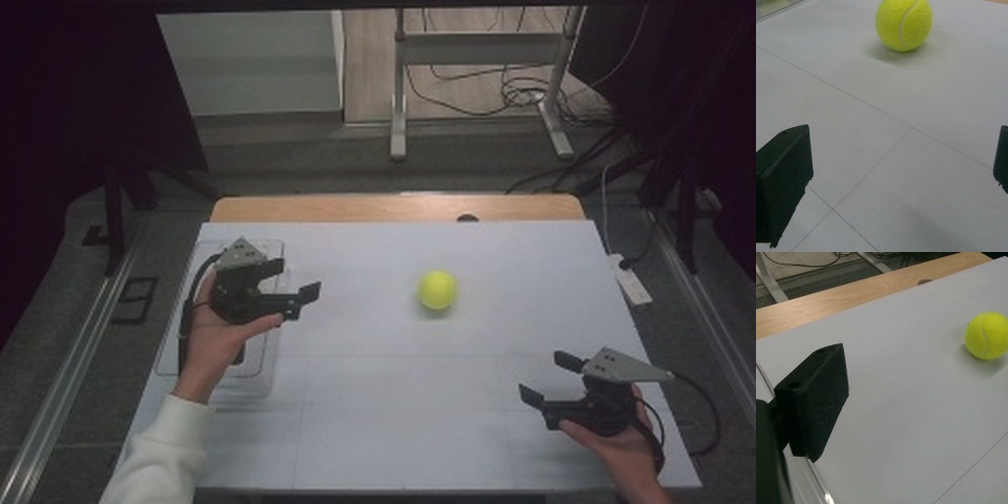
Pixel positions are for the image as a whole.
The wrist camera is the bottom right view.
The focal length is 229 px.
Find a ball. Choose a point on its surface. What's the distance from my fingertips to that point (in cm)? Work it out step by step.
Where the fingertips would meet: pixel (926, 368), depth ≈ 10.8 cm
Ball: pixel (989, 334), depth ≈ 29.4 cm
Ahead = object depth - fingertip depth = 29.4 - 10.8 = 18.6 cm
Right of the fingertips ≈ 9.0 cm
Down from the fingertips ≈ -5.2 cm
Distance = √(ahead² + right² + down²) = √(18.6² + 9.0² + (-5.2)²) = 21.3 cm
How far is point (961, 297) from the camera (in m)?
0.438
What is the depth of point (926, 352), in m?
0.333
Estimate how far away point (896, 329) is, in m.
0.356
